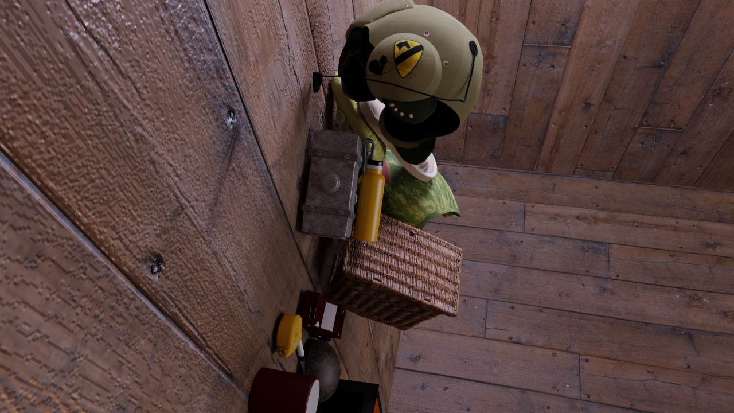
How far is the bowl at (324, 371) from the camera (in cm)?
100.6
